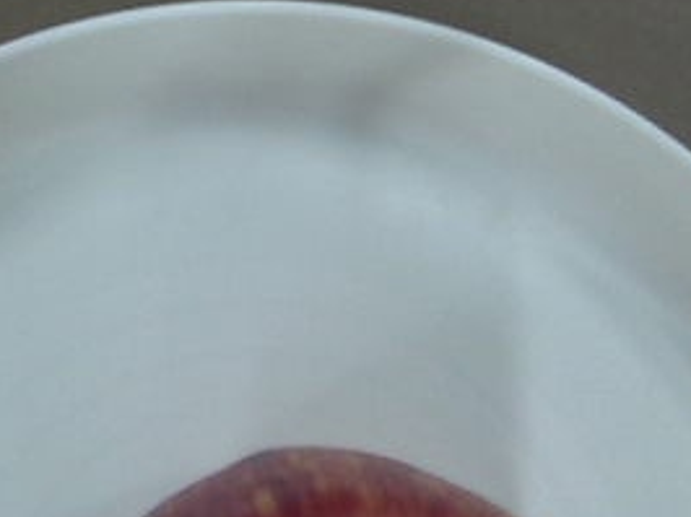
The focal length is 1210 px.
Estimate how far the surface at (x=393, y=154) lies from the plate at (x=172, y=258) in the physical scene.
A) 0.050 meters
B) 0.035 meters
B

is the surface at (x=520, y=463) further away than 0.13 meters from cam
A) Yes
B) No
A

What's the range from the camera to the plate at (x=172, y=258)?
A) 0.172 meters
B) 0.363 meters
A

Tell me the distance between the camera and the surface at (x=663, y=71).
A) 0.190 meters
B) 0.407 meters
A

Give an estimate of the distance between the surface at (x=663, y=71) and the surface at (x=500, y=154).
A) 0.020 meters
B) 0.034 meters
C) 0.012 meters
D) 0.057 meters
B

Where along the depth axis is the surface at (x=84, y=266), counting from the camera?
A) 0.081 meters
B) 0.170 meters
B

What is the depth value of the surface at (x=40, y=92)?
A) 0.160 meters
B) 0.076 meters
A

